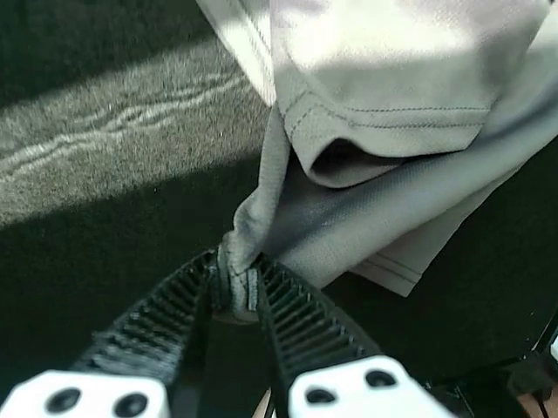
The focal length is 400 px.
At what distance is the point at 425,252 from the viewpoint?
0.23 meters

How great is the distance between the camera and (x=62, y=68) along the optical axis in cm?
20.0

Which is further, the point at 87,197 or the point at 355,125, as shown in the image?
the point at 87,197

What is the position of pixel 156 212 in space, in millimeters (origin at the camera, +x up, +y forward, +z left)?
(-5, 229, 65)

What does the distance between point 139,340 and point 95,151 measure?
0.504 feet

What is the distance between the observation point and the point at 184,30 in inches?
7.64

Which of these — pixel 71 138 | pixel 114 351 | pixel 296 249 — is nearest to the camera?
pixel 114 351

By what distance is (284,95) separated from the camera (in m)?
0.16

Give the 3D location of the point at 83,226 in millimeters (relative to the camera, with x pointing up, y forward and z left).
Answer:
(-14, 232, 108)

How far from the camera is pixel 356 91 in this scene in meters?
0.16

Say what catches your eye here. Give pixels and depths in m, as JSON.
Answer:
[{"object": "grey shirt", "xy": [384, 113], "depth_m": 0.161}, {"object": "sunlit strip", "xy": [114, 148], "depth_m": 0.214}]

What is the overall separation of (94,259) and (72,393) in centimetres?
18.3

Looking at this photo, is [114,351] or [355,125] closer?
[114,351]

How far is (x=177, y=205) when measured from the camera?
227 millimetres

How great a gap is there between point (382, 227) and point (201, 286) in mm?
81

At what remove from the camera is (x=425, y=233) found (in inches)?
8.61

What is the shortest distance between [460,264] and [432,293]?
0.03 meters

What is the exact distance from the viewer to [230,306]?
0.13 m
